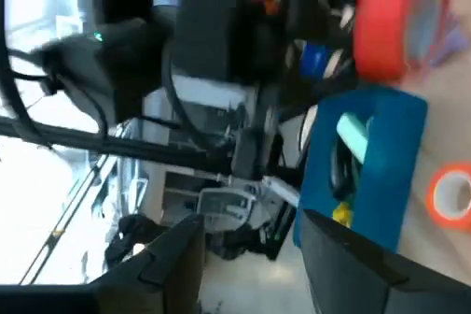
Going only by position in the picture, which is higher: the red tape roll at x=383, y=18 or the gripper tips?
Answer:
The red tape roll at x=383, y=18.
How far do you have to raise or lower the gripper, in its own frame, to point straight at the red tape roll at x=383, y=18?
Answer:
Up by 77 millimeters.
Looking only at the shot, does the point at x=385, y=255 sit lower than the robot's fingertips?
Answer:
Yes.
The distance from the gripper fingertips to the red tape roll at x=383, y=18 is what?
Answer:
~148 millimeters.
